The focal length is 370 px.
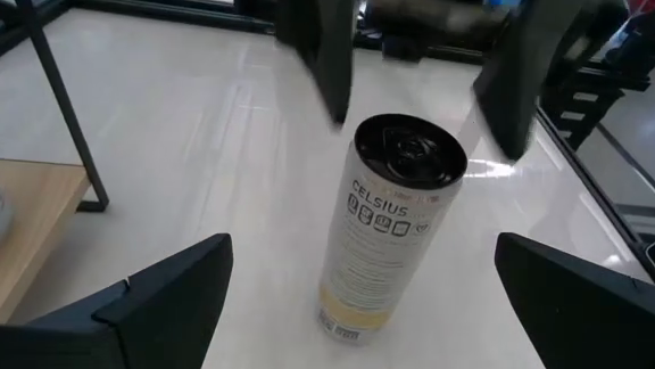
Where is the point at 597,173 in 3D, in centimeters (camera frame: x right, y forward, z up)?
(166.6, 223.6, 6.6)

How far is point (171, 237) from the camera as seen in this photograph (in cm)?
30.9

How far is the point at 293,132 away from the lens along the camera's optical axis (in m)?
0.445

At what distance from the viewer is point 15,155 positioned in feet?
1.153

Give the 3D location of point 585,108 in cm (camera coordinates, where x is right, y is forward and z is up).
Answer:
(52.6, 74.1, 15.4)

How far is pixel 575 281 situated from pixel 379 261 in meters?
0.120

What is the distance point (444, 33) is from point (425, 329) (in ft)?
0.697

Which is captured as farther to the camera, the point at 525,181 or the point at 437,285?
the point at 525,181

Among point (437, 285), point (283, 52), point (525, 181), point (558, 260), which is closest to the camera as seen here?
point (558, 260)

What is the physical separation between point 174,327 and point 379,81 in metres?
0.541

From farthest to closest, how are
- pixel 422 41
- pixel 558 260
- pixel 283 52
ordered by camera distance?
1. pixel 283 52
2. pixel 422 41
3. pixel 558 260

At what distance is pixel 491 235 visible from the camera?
369 mm

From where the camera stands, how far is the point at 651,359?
0.198 feet

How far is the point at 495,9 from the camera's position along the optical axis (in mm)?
169

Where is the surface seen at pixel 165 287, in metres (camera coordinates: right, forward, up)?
(-0.032, 0.072, -0.020)

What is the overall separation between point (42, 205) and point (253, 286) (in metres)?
0.157

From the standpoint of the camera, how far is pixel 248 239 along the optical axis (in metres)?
0.320

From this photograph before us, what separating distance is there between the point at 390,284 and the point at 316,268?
0.365ft

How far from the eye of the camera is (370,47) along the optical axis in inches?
25.45

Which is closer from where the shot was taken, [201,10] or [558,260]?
[558,260]

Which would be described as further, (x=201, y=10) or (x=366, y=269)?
(x=201, y=10)

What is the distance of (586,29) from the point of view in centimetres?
15.7

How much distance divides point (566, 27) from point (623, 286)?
125mm
